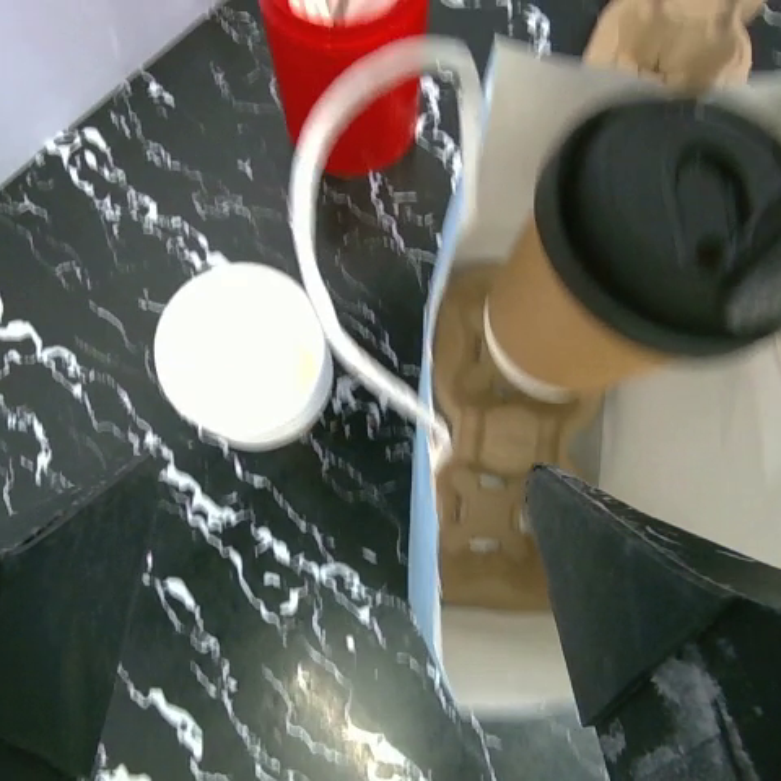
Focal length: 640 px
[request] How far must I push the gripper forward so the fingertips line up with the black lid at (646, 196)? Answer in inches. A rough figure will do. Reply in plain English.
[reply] The gripper's remaining advance to be level with the black lid at (646, 196) is 3 in.
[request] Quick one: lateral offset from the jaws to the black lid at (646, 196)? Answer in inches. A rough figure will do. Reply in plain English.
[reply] The left-right offset of the black lid at (646, 196) with respect to the end effector is 3 in to the right.
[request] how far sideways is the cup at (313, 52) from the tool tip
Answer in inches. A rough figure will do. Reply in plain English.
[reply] The side-to-side move that centers the gripper on the cup at (313, 52) is 1 in to the left.
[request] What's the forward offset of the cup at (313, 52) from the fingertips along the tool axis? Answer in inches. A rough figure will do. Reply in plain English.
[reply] In the pointing direction, the distance still to close between the jaws and the cup at (313, 52) is 12 in.
